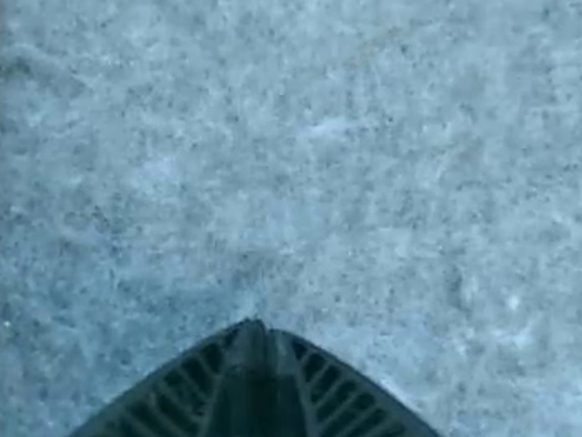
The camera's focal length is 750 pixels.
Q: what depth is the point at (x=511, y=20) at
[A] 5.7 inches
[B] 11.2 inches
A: [A]
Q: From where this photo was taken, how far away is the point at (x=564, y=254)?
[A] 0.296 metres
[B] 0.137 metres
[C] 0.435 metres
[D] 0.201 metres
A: [B]
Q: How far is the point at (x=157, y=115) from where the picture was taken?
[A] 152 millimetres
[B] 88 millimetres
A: [A]
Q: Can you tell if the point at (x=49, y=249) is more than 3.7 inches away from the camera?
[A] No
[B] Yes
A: [B]
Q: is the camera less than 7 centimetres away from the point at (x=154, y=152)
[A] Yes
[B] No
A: [B]
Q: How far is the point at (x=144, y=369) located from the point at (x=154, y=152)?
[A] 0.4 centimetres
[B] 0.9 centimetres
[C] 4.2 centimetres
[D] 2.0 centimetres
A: [C]
